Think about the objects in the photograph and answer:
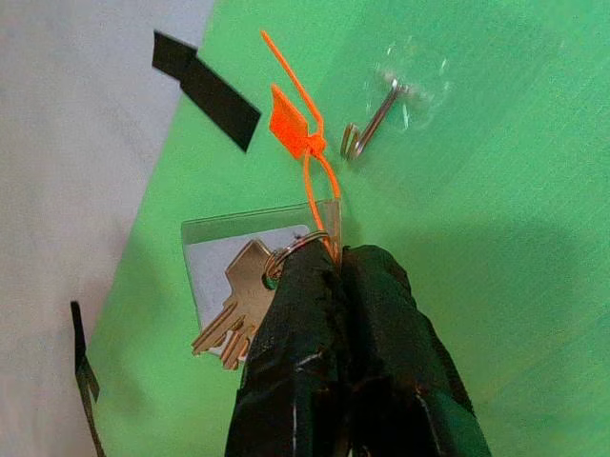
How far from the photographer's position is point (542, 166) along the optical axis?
3.65 inches

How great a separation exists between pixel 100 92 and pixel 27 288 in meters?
0.205

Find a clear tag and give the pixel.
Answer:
(213, 262)

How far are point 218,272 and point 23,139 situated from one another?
0.271 metres

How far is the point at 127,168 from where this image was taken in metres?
0.211

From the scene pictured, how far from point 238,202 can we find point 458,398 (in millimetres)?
113

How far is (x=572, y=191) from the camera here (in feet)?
0.295

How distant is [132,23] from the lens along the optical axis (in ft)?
0.648

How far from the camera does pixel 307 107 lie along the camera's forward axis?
130 mm

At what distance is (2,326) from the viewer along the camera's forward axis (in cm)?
37.5

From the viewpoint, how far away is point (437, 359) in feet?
0.218

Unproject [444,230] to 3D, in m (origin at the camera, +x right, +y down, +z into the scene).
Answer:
(0.039, 0.002, 0.107)

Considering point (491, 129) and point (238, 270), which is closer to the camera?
point (491, 129)

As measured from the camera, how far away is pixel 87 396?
0.265 meters

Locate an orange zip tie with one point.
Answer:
(296,129)

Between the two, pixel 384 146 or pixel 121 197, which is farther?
pixel 121 197

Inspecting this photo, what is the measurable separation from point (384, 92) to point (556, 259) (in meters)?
0.064

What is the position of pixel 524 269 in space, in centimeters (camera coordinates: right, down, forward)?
(5.5, 1.2, 9.7)

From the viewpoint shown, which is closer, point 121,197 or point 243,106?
point 243,106
